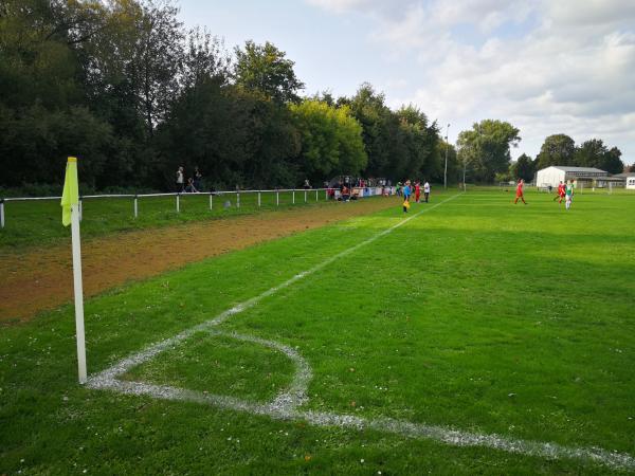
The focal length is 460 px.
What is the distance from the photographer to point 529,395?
4312 mm

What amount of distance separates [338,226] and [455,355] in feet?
46.6

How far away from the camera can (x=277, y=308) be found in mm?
7125

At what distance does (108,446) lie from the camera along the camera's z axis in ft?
11.4

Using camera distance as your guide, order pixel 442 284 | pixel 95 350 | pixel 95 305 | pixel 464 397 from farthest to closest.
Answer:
pixel 442 284
pixel 95 305
pixel 95 350
pixel 464 397

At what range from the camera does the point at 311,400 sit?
4.23 m

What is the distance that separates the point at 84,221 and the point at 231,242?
5680 millimetres

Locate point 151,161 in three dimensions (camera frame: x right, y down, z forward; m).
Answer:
(-11.37, -5.27, 31.72)

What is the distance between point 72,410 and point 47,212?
1583 cm

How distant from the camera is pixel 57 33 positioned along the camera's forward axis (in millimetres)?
27922

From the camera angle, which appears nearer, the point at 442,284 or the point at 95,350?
the point at 95,350

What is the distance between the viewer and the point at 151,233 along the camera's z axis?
1639 cm

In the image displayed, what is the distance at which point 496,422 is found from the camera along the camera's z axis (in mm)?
3855

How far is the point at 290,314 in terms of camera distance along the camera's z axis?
266 inches

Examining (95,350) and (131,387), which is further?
(95,350)

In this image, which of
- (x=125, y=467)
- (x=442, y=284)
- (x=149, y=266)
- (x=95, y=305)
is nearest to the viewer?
(x=125, y=467)

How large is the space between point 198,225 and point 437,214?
14.1 metres

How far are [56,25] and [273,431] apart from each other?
32432 millimetres

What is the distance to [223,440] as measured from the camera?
141 inches

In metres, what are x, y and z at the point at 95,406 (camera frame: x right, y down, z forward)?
(-1.96, 1.49, 4.09)

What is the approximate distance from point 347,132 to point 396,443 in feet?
178

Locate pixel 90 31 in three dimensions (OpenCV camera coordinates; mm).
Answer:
(-14618, -13324, 29750)

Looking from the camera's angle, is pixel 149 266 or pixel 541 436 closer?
pixel 541 436
